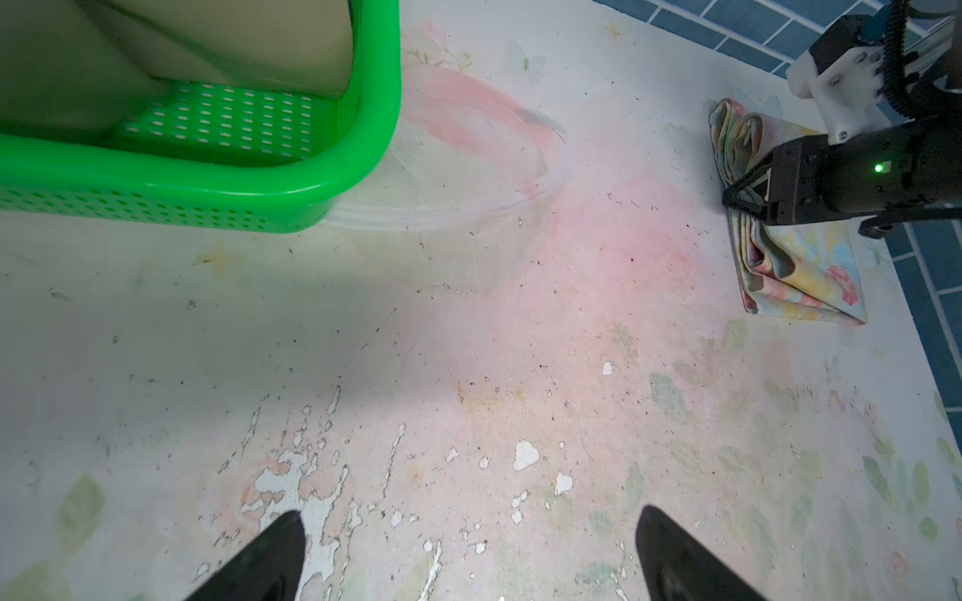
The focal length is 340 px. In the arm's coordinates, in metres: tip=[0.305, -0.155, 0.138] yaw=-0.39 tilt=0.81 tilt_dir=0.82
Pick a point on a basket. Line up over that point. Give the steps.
Basket: pixel (261, 182)
Spot straight below the gripper: (394, 468)
Error right in the picture ~ -0.071 m
Error up in the picture ~ 0.108 m
Picture right, in the arm's axes = (cos(yaw), sin(yaw)) = (cos(-0.39), sin(-0.39)) = (0.925, -0.380)
Picture up, in the arm's axes = (-sin(yaw), cos(yaw)) = (0.380, 0.925)
Move = error right * picture right + error up * picture up = -0.071 * (0.925, -0.380) + 0.108 * (0.380, 0.925) = (-0.025, 0.127) m
Goal = tip + move = (0.305, -0.155) + (-0.025, 0.127) = (0.280, -0.028) m
Length of the move = sqrt((-0.025)**2 + 0.127**2) = 0.129 m
Already lined up (within 0.02 m)? 0.129 >= 0.02, so no
